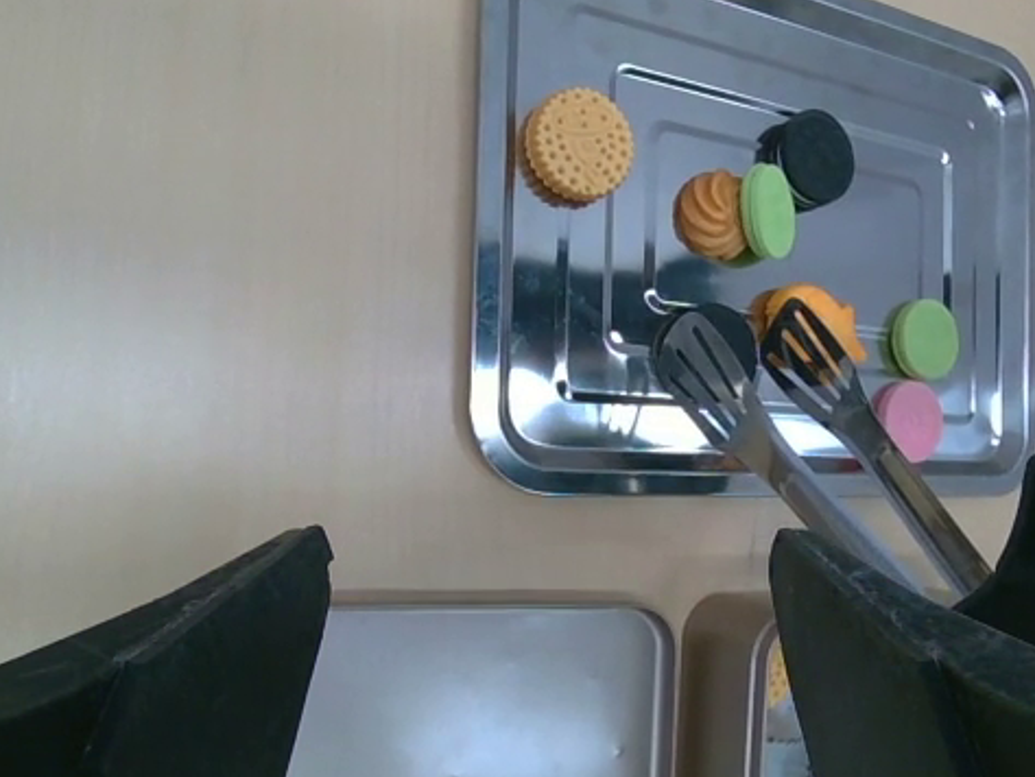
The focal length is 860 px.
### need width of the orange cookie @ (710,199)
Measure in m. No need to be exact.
0.03 metres

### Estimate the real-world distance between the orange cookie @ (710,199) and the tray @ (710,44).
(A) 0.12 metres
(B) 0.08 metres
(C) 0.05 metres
(B) 0.08 metres

